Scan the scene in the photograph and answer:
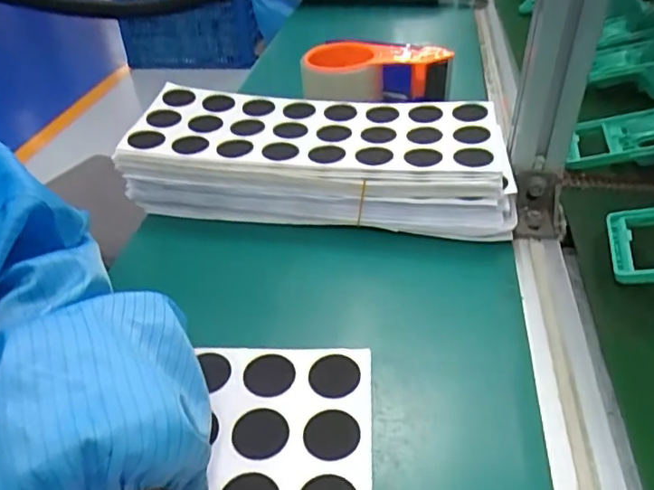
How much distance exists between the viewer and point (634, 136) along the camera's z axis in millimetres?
563

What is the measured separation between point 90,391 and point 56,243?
0.12 m

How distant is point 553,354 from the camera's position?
34.9 cm

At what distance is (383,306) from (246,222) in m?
0.13

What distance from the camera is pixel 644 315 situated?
40.8 centimetres

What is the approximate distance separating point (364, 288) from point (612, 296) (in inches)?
7.22

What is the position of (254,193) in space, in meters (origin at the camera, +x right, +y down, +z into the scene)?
(-0.057, -0.040, 0.446)

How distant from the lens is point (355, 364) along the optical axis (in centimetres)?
33.1

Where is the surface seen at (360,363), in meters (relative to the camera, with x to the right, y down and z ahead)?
(0.020, 0.070, 0.332)

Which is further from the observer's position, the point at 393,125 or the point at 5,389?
the point at 393,125

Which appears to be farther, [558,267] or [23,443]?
[558,267]

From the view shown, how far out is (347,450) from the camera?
290 mm

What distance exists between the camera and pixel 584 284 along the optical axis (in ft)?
1.40

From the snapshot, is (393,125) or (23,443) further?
(393,125)

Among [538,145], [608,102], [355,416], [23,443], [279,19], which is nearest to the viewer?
[23,443]

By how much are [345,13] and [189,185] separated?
652 mm

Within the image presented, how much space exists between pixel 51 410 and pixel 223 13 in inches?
88.05

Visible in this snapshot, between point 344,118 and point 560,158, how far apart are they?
18.3 cm

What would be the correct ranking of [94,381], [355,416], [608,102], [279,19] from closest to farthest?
[94,381] → [355,416] → [608,102] → [279,19]

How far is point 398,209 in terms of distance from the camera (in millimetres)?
434

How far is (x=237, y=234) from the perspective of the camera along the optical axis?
463mm

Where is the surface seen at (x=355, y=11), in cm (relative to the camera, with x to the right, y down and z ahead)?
(4.9, -39.8, 96.1)

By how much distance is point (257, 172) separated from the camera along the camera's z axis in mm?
439
